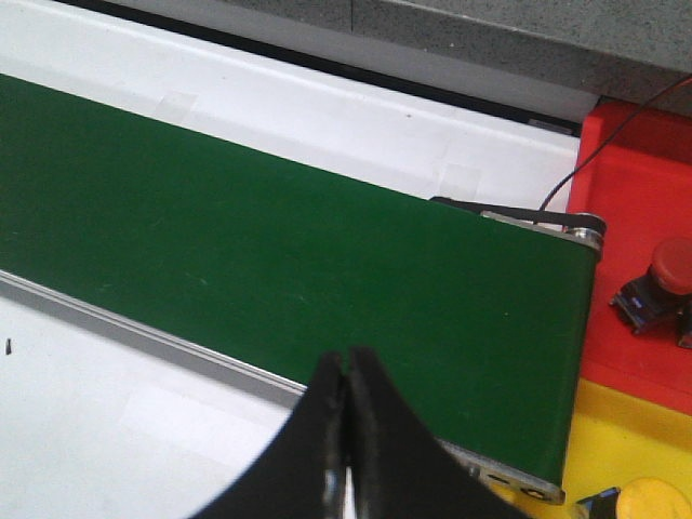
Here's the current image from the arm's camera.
distance camera to point 298,191 (m) = 0.368
depth to point 200,316 (m) = 0.321
lens-to-point 347,223 distance (m) = 0.355
